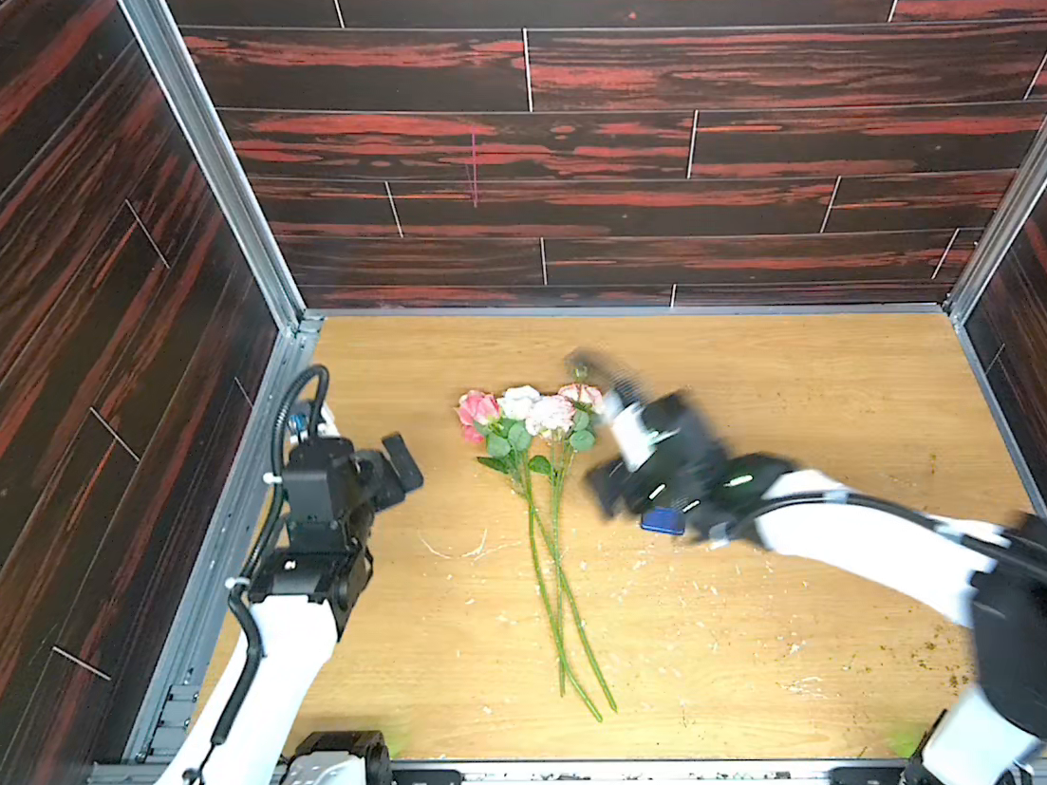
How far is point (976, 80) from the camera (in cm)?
92.1
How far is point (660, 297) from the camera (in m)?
1.238
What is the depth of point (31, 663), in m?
0.691
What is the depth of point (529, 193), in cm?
104.5
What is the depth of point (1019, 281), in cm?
108.2
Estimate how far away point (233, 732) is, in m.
0.454
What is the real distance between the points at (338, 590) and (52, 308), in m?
0.443
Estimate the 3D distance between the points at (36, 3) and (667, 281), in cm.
87.8
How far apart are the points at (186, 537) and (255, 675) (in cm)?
56.1
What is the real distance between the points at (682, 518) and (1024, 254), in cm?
77.8
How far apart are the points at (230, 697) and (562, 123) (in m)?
0.772
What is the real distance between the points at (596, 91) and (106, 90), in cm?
58.0
